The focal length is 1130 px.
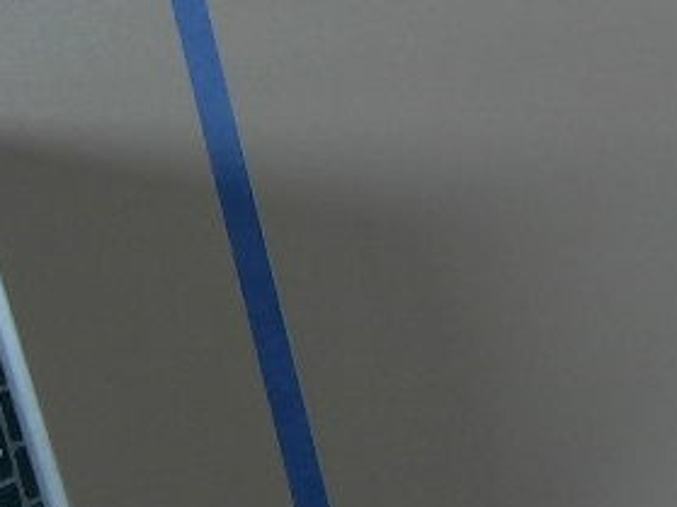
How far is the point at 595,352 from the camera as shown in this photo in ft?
1.067

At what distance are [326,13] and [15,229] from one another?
0.113m

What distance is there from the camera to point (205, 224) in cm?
33.6

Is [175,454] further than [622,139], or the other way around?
[175,454]

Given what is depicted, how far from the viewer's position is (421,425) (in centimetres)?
33.3

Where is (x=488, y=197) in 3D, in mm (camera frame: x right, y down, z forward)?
(44, -16, 326)

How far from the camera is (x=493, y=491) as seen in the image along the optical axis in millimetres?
331

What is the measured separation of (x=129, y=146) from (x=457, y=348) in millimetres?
113

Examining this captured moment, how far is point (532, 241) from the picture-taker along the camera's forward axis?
0.325 meters

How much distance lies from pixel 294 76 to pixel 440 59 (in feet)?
0.142

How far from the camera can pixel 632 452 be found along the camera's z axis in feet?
1.068

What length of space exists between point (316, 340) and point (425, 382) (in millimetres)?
34

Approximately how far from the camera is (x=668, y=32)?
31.6cm

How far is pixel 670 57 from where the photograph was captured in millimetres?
317

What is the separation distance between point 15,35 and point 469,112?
137mm

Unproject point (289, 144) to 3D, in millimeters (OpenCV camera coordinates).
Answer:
(-14, -32, 332)

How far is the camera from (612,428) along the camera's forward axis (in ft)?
1.069

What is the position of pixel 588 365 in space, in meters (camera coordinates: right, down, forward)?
(0.072, 0.032, 0.326)

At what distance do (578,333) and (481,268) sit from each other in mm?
34
